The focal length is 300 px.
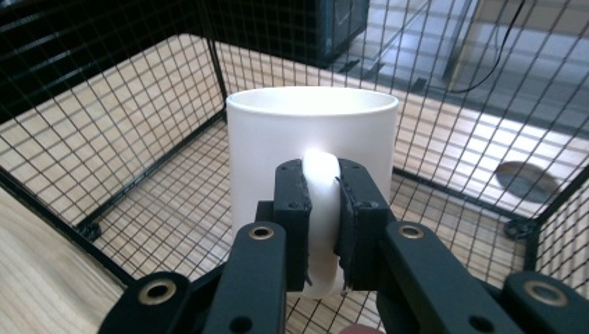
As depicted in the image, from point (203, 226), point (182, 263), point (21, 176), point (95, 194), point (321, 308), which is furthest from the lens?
point (21, 176)

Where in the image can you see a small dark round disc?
(527, 180)

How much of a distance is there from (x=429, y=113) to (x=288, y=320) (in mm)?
263

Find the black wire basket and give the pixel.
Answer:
[104, 139]

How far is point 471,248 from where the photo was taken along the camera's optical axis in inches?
8.78

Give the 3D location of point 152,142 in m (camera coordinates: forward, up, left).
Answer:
(0.336, 0.027, 0.158)

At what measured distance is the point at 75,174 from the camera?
308 millimetres

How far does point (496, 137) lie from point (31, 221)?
1.482 ft

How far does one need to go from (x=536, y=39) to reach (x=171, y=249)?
4.626 ft

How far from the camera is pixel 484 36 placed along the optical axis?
1.254 metres

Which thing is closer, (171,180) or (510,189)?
(510,189)

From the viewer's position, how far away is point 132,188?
288 mm

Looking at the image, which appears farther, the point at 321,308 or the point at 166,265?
the point at 166,265

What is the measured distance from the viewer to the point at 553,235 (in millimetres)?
223

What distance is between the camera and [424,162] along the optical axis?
0.286 metres

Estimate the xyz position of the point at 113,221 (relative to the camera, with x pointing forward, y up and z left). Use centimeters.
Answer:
(26.3, -4.8, 15.8)

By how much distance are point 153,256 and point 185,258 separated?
26mm

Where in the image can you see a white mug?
[310,160]

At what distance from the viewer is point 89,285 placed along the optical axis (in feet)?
0.742

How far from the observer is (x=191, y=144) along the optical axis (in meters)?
0.328
